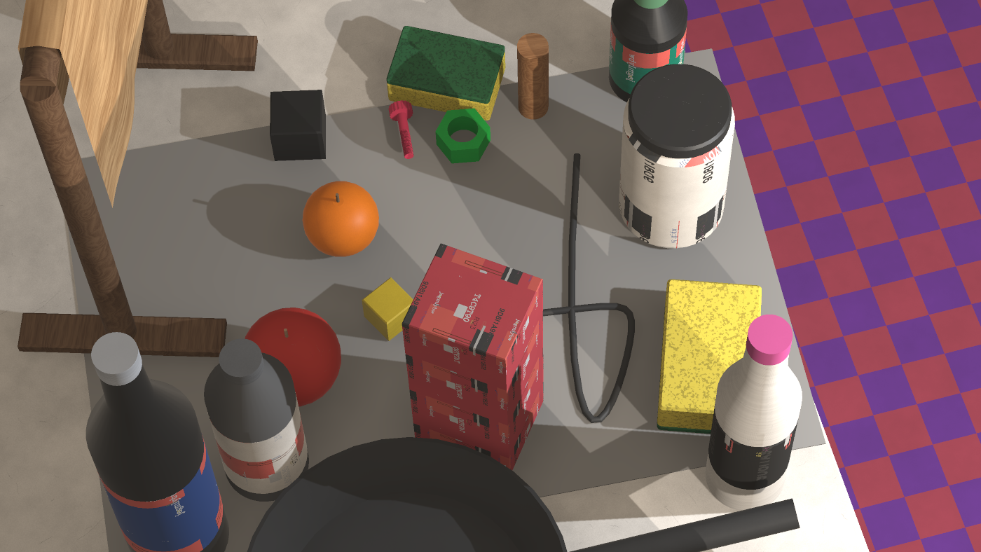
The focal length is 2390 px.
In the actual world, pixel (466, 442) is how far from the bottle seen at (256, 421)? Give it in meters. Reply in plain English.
Estimated: 0.18 m.

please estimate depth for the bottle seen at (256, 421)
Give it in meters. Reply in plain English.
Estimated at 1.68 m.

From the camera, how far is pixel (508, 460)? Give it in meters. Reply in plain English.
The depth is 1.78 m.

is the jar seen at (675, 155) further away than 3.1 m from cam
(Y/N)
N.

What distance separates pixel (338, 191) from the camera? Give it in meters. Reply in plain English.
Depth: 1.86 m.

